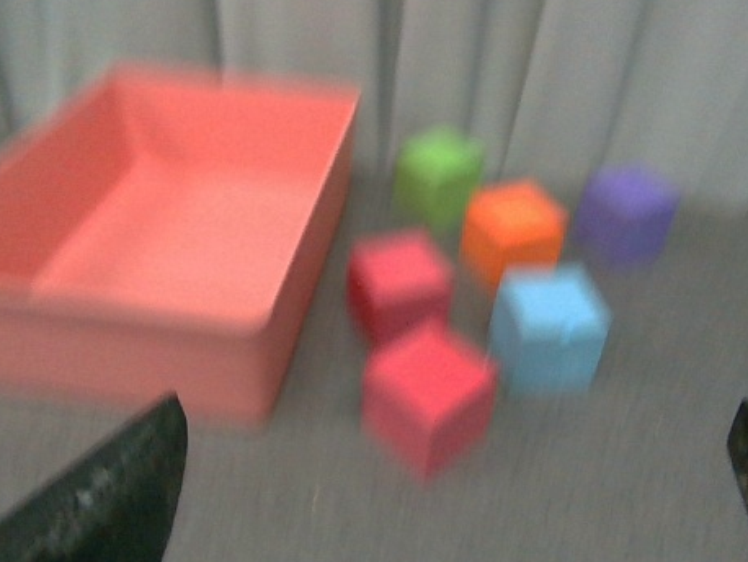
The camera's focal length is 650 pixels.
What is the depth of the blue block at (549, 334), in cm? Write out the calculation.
True size ≈ 8.6 cm
Edges: (545, 270), (553, 390)
Apparent size = √((553 - 545)² + (390 - 270)²) = 120 px
Distance from the camera = focal length × true size / apparent size = 650 × 8.6 / 120 = 46.6 cm
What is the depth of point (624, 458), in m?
0.419
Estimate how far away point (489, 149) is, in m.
0.707
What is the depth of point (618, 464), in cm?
41.4
